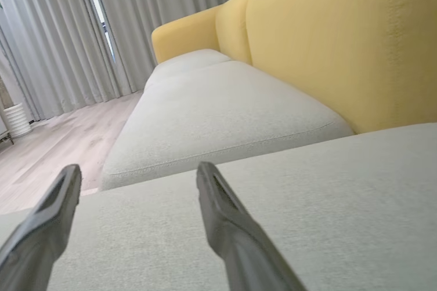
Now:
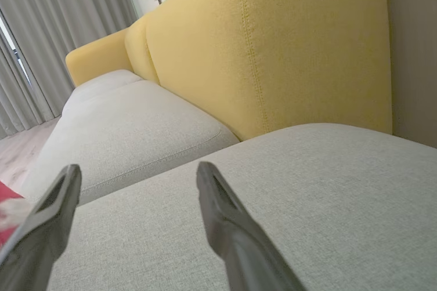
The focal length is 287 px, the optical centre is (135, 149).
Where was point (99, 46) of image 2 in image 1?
[188, 22]
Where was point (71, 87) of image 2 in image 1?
[151, 63]
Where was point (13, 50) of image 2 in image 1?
[101, 23]
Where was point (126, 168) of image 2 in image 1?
[222, 145]
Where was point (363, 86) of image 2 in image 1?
out of view
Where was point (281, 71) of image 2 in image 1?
[429, 57]
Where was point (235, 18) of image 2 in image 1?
out of view
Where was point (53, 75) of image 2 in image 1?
[136, 50]
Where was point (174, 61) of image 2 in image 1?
[279, 41]
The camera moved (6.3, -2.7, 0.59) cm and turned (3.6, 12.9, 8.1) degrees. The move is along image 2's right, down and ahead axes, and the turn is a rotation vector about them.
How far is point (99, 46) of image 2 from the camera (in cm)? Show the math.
Same point in image 1: (188, 22)
Lens distortion: small
Corrected for the turn = (188, 22) rotated by (-3.6, -12.9, -8.1) degrees = (106, 43)
Parallax in x = 106 − 99 = 7 px, too small to triangulate
Depth ≈ 264.5 cm
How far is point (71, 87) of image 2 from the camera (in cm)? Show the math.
Same point in image 1: (151, 63)
Lens distortion: small
Corrected for the turn = (151, 63) rotated by (-3.6, -12.9, -8.1) degrees = (75, 84)
Parallax in x = 75 − 71 = 4 px, too small to triangulate
Depth ≈ 356.7 cm
